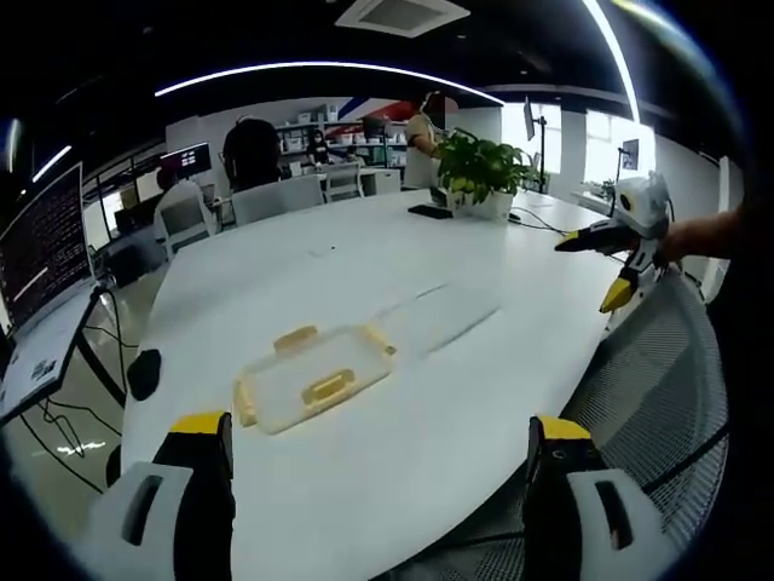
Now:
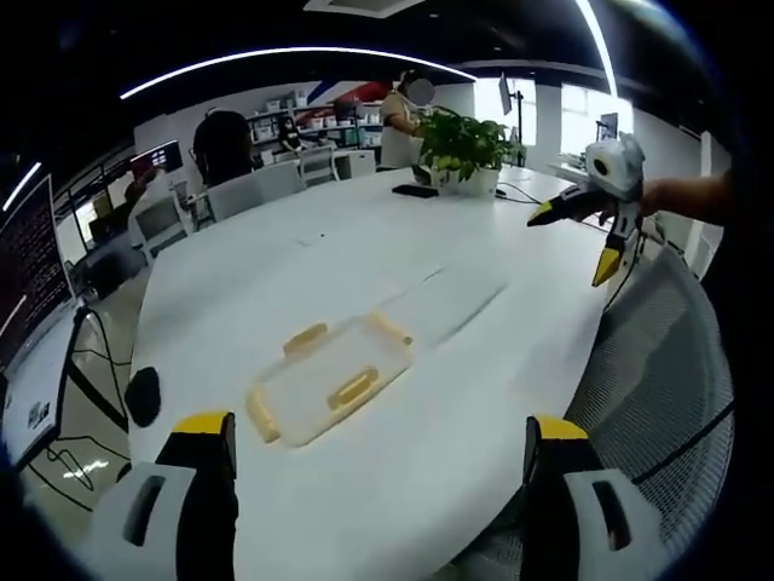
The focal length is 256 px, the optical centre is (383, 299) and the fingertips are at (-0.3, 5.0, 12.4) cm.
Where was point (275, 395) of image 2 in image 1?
[260, 386]
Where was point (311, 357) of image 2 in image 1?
[300, 356]
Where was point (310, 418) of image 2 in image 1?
[287, 410]
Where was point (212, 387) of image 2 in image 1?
[207, 373]
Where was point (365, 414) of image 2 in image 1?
[341, 412]
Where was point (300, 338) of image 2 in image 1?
[291, 337]
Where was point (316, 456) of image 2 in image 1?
[289, 445]
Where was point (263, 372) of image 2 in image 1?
[253, 364]
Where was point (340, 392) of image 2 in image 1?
[314, 388]
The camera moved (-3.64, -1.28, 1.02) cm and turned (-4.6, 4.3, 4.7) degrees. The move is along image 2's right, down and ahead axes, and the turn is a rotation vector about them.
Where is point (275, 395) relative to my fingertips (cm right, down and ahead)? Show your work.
In image 1: (260, 386)
Lens distortion: too large to triangulate
Depth by eye ≈ 25.4 cm
Right of the camera ≈ -12.1 cm
Down from the camera ≈ 10.7 cm
From the fingertips = (right, down, depth) - fingertips = (-12.1, 10.7, 25.4) - (-0.3, 5.0, 12.4) = (-11.8, 5.7, 13.0) cm
Between the fingers? no
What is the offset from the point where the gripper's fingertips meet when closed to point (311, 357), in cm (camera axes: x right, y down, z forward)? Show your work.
In image 1: (300, 356)
Lens distortion: small
Corrected for the turn = (300, 356) rotated by (4.6, -4.3, -4.7) degrees = (284, 343)
Disparity in x = 284 - 311 = -27 px
Pixels from centre = 284 - 383 = -99 px
Depth = (focal length × move right - pixels from centre × move ahead) / disparity = (256 × (-3.64) - (-99) × 1.02) / (-27) = (-931.84 - (-100.98)) / (-27) = -830.86 / (-27) = 30.8 cm
Right of the camera ≈ -9.1 cm
Down from the camera ≈ 7.3 cm
From the fingertips = (right, down, depth) - fingertips = (-9.1, 7.3, 30.8) - (-0.3, 5.0, 12.4) = (-8.8, 2.3, 18.4) cm
Between the fingers? no
